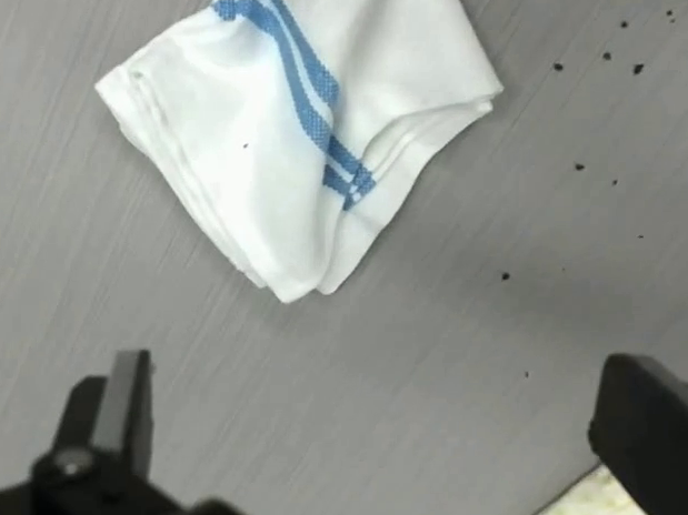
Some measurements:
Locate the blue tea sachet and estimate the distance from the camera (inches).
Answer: I don't see the blue tea sachet anywhere in the frame.
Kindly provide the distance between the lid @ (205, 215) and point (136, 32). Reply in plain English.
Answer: I don't see any lid in this image.
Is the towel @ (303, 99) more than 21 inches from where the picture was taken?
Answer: no
